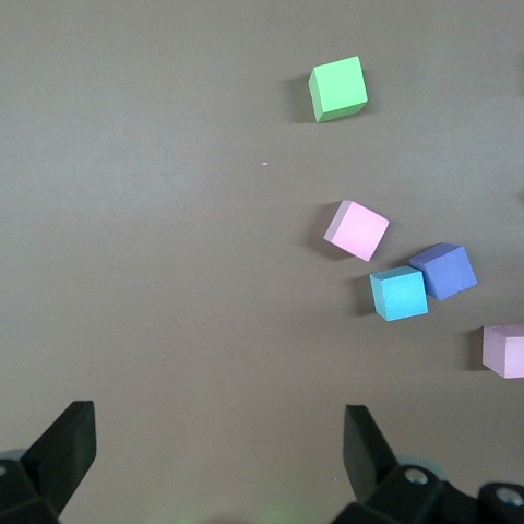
> If x runs from the photo's left edge rightward, is the pink block at pixel (356, 229)'s x minus the pink matte cube at pixel (513, 348)'s x negative?
Yes
> A box must be placed so both the pink block at pixel (356, 229) and the dark blue block at pixel (445, 266) are to its left in the image. Which one should it sit just beside, the dark blue block at pixel (445, 266) or the pink block at pixel (356, 229)?
The dark blue block
> Would the dark blue block at pixel (445, 266) appear on the left or right if this photo were shown unmirrored?
Right
